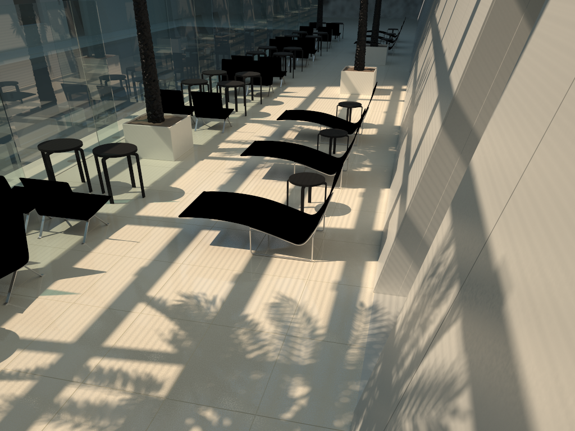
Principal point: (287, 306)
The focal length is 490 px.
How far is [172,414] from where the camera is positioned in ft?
13.6

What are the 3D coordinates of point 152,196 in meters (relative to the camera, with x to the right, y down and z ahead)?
(-2.24, -1.82, 8.12)

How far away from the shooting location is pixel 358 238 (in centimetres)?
691

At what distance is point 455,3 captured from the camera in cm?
754

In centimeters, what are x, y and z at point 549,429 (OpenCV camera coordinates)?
(59, 28, 111)

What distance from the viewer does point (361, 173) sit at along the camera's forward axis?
915cm

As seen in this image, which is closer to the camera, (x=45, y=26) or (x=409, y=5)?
(x=45, y=26)

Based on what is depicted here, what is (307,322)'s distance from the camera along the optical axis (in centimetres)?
525

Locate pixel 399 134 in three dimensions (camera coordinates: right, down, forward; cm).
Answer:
(252, -386, 1100)

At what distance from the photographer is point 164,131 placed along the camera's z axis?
9.33 m

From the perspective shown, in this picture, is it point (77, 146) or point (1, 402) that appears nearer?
point (1, 402)

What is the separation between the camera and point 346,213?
7633mm

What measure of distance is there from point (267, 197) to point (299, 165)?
1.74 metres

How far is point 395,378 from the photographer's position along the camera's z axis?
116 inches

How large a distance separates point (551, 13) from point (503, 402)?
1851 millimetres

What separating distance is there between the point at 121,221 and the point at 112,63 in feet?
15.7

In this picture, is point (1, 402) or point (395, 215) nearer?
point (1, 402)

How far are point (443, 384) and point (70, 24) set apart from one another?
9.70 meters

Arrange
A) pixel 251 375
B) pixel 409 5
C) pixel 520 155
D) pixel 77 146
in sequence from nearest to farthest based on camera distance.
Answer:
1. pixel 520 155
2. pixel 251 375
3. pixel 77 146
4. pixel 409 5

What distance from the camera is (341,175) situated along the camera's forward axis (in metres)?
8.36

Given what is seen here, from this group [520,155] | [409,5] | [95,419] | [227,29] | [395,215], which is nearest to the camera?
[520,155]

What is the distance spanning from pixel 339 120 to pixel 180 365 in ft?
27.0

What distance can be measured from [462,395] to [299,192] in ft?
23.0
